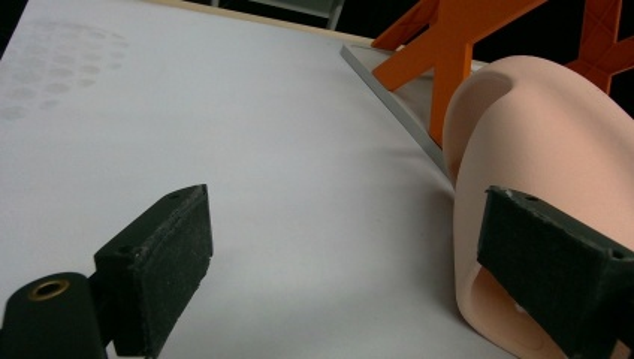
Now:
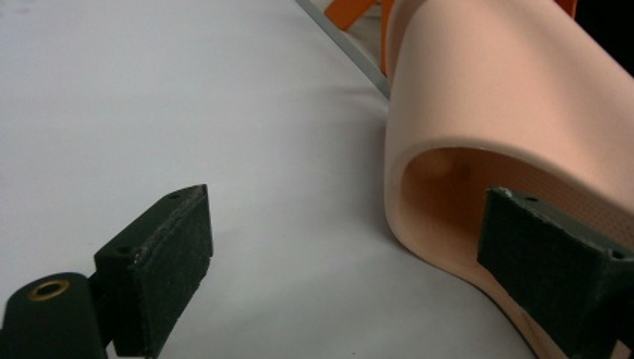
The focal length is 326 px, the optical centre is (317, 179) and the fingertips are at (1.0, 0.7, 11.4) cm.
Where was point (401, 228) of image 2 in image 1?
[470, 310]
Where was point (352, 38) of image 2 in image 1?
[398, 98]
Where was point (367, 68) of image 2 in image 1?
[413, 129]
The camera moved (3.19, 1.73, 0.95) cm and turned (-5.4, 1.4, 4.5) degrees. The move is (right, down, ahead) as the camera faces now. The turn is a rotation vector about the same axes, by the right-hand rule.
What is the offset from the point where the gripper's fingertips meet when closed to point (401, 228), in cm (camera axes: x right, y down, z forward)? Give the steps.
Match in image 1: (470, 310)
Lens distortion: small
Without the rotation = (470, 310) rotated by (5.4, -1.4, -4.5) degrees = (464, 263)
Shift in x = 464 − 401 = 63 px
Pixels from centre = 464 − 317 = 147 px
Depth = (focal length × move right − pixels from centre × move ahead) ÷ shift = (326 × 3.19 − 147 × 0.95) ÷ 63 = (1039.94 − 139.65) ÷ 63 = 900.29 ÷ 63 = 14.3 cm
Right of the camera = (x − centre x) × depth ÷ focal length = (401 − 317) × 14.3 ÷ 326 = 3.7 cm
Down from the camera = (y − centre y) × depth ÷ focal length = (228 − 179) × 14.3 ÷ 326 = 2.1 cm
Offset = (right, down, depth) − fingertips = (3.7, 2.1, 14.3) − (1.0, 0.7, 11.4) = (2.7, 1.4, 2.9) cm
Between the fingers? no
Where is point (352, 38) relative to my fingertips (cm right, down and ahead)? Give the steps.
Match in image 1: (398, 98)
Lens distortion: small
Without the rotation = (398, 98) rotated by (5.4, -1.4, -4.5) degrees = (384, 59)
Shift in x = 384 − 352 = 32 px
Pixels from centre = 384 − 317 = 67 px
Depth = (focal length × move right − pixels from centre × move ahead) ÷ shift = (326 × 3.19 − 67 × 0.95) ÷ 32 = (1039.94 − 63.65) ÷ 32 = 976.29 ÷ 32 = 30.5 cm
Right of the camera = (x − centre x) × depth ÷ focal length = (352 − 317) × 30.5 ÷ 326 = 3.3 cm
Down from the camera = (y − centre y) × depth ÷ focal length = (38 − 179) × 30.5 ÷ 326 = -13.2 cm
Offset = (right, down, depth) − fingertips = (3.3, -13.2, 30.5) − (1.0, 0.7, 11.4) = (2.3, -13.9, 19.1) cm
Between the fingers? no
